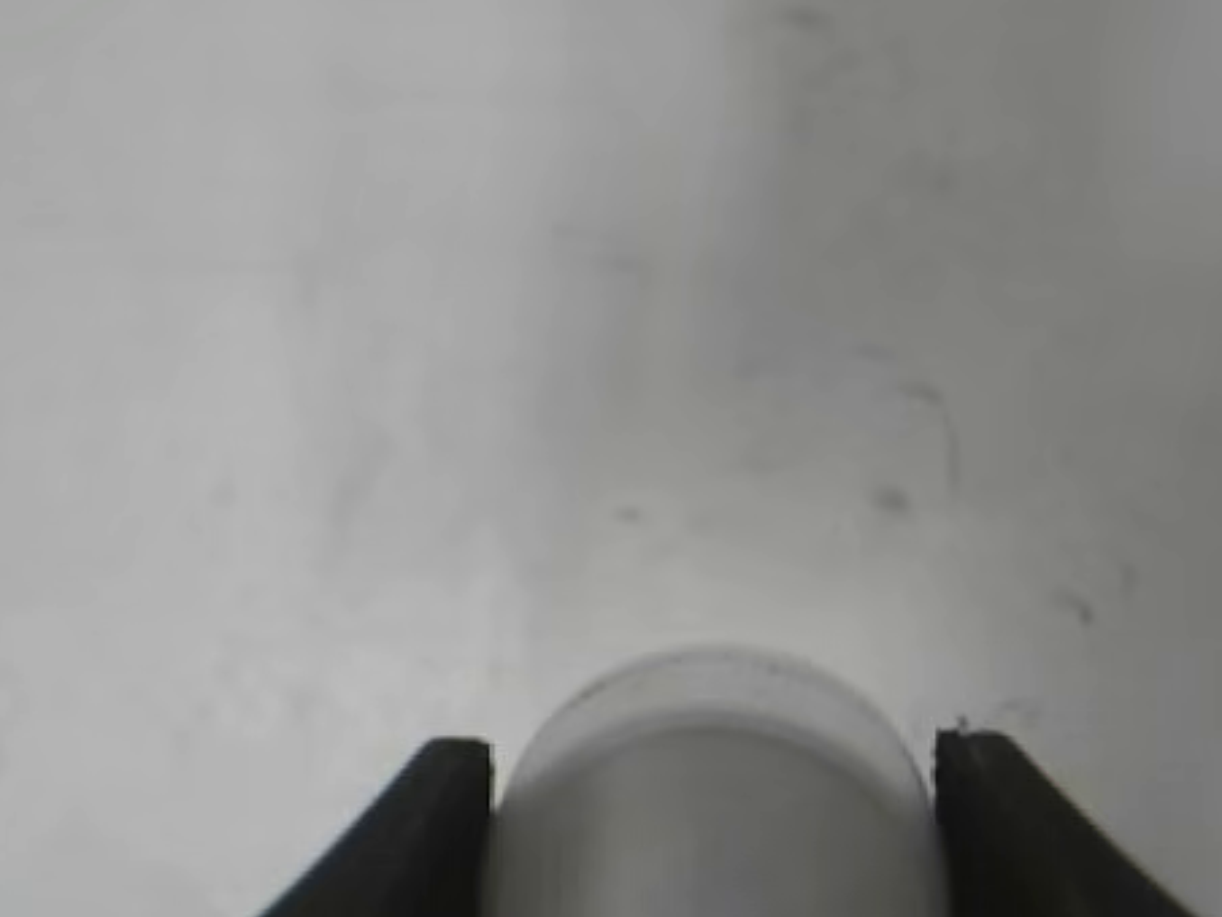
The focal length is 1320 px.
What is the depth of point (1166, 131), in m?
0.16
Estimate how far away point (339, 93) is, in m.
0.16
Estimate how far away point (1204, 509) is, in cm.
16.8
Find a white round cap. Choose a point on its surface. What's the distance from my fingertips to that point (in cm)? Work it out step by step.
Where the fingertips would meet: pixel (717, 838), depth ≈ 12.1 cm
White round cap: pixel (717, 888), depth ≈ 10.3 cm
Ahead = object depth − fingertip depth = 10.3 − 12.1 = -1.8 cm
Right of the fingertips ≈ 0.0 cm
Down from the fingertips ≈ 0.0 cm
Distance = √(ahead² + right² + down²) = √((-1.8)² + 0.0² + 0.0²) = 1.8 cm
